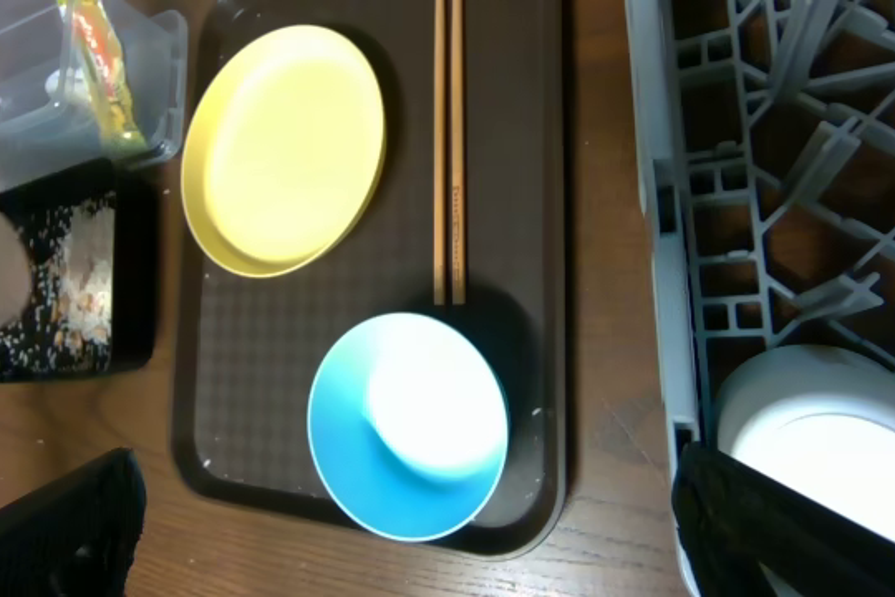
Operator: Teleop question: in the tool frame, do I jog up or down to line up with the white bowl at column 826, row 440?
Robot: down
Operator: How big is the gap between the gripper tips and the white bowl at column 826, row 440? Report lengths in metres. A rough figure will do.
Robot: approx. 0.15 m
